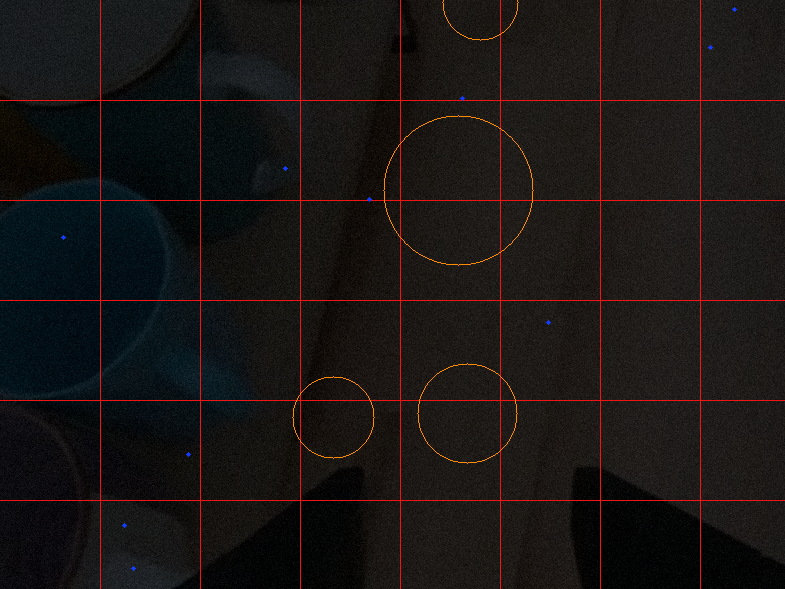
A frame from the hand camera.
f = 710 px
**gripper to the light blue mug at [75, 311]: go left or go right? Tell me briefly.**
Confirmed: left.

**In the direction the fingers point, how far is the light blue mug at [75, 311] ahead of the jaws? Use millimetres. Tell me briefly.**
The light blue mug at [75, 311]: 189 millimetres.

